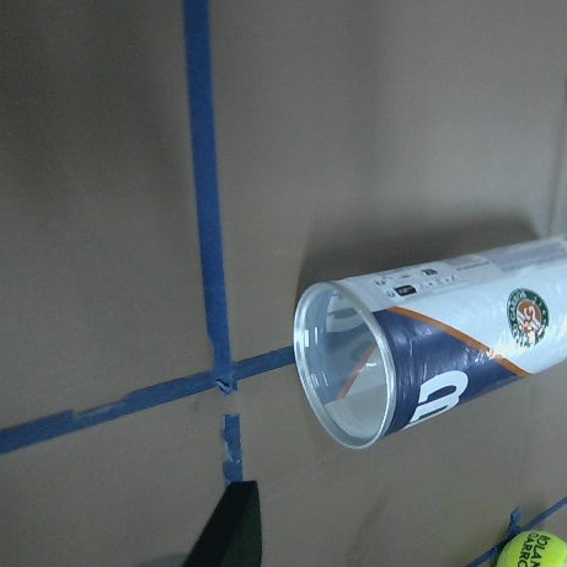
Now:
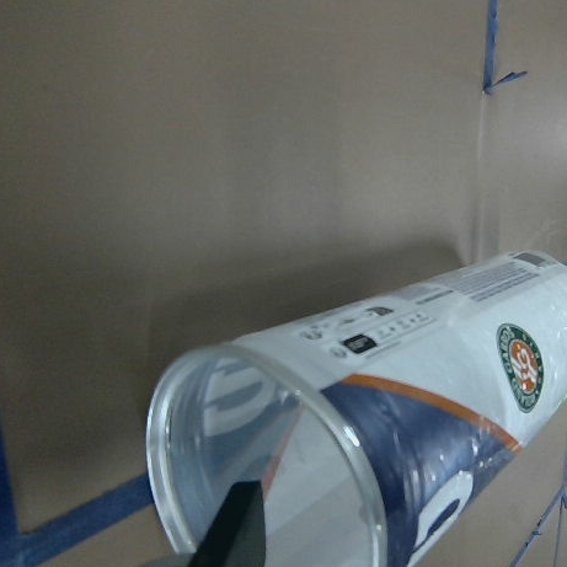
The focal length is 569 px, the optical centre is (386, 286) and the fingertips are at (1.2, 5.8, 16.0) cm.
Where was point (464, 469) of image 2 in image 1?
[459, 370]
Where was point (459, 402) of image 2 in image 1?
[463, 332]
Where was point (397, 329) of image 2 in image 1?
[434, 284]
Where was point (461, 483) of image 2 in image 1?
[457, 377]
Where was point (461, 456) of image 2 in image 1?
[457, 362]
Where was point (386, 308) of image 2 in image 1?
[434, 270]
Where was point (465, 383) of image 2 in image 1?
[472, 321]
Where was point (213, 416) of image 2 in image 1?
[331, 321]
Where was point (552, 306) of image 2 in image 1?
out of view
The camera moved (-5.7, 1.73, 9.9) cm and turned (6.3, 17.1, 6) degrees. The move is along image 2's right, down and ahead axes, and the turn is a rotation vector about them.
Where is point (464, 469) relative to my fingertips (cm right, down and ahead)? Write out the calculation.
Match in image 1: (459, 370)
Lens distortion: small
Corrected for the turn = (459, 370) rotated by (-6.3, -17.1, -6) degrees = (300, 437)
Shift in x = 300 - 464 = -164 px
Pixels from centre = 300 - 386 = -86 px
Depth = (focal length · move right - pixels from centre · move ahead) / shift = (569 · (-5.7) - (-86) · 9.9) / (-164) = (-3243.3 - (-851.4)) / (-164) = -2391.9 / (-164) = 14.6 cm
Right of the camera = (x - centre x) · depth / focal length = (464 - 386) · 14.6 / 569 = 2.0 cm
Down from the camera = (y - centre y) · depth / focal length = (469 - 286) · 14.6 / 569 = 4.7 cm
From the fingertips = (right, down, depth) - fingertips = (2.0, 4.7, 14.6) - (1.2, 5.8, 16.0) = (0.8, -1.1, -1.4) cm
If I closed now, would that point be between the fingertips? maybe
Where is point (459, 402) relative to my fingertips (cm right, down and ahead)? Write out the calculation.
Match in image 1: (463, 332)
Lens distortion: small
Corrected for the turn = (463, 332) rotated by (-6.3, -17.1, -6) degrees = (300, 397)
Shift in x = 300 - 459 = -159 px
Pixels from centre = 300 - 386 = -86 px
Depth = (focal length · move right - pixels from centre · move ahead) / shift = (569 · (-5.7) - (-86) · 9.9) / (-159) = (-3243.3 - (-851.4)) / (-159) = -2391.9 / (-159) = 15.0 cm
Right of the camera = (x - centre x) · depth / focal length = (459 - 386) · 15.0 / 569 = 1.9 cm
Down from the camera = (y - centre y) · depth / focal length = (402 - 286) · 15.0 / 569 = 3.1 cm
From the fingertips = (right, down, depth) - fingertips = (1.9, 3.1, 15.0) - (1.2, 5.8, 16.0) = (0.7, -2.7, -1.0) cm
If I closed now, would that point be between the fingertips? no
